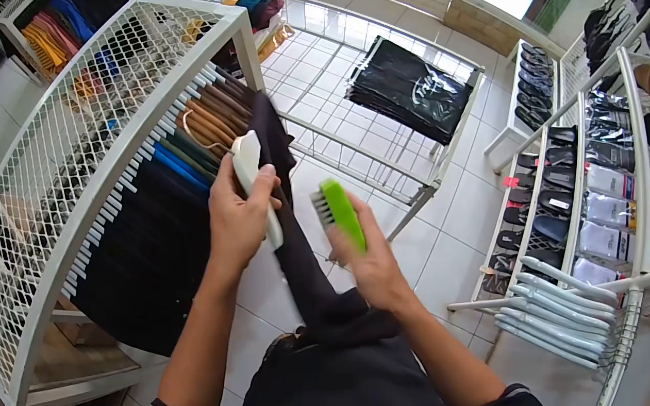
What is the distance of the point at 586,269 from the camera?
1.993 ft

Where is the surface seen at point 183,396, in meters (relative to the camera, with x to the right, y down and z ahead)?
(-0.163, 0.221, 0.290)

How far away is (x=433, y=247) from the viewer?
1.479 meters

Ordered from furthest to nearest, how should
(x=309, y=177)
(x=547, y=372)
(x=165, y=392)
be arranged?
(x=309, y=177)
(x=547, y=372)
(x=165, y=392)

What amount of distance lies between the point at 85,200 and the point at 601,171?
1274 millimetres

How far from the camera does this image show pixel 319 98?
1187mm

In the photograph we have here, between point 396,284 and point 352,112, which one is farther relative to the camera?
point 352,112

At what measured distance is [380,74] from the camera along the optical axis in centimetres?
108.2

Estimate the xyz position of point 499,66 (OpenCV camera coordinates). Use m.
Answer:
(1.203, -0.958, 1.814)

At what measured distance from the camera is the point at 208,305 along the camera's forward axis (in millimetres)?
307

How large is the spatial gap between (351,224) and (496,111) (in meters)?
1.827

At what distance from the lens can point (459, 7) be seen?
1.773 m

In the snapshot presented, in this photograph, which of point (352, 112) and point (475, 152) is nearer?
point (352, 112)

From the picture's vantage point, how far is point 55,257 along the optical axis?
379 mm

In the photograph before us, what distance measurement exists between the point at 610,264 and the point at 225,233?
3.007 ft

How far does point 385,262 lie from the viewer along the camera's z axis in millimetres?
349

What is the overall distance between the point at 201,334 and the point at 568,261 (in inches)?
34.15

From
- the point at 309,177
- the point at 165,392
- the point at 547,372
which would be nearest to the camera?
the point at 165,392

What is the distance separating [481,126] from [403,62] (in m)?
0.886

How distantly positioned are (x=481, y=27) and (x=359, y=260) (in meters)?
2.202

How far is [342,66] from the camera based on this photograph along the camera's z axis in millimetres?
1249

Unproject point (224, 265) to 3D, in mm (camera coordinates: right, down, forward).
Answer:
(-104, 64, 312)
